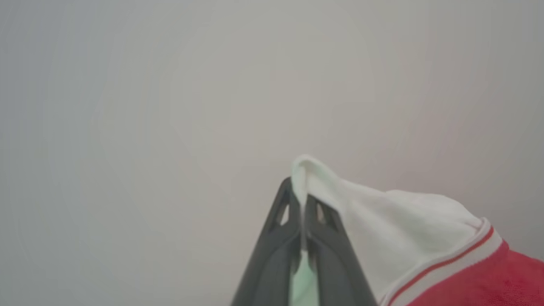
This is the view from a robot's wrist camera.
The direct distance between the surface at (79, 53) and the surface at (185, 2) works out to 0.093 metres.
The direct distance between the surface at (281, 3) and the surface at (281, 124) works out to 0.096 metres.
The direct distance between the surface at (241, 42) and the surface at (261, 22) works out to 0.021 metres.
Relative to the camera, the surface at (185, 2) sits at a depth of 0.223 metres.
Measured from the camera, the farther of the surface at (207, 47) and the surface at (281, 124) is the surface at (281, 124).
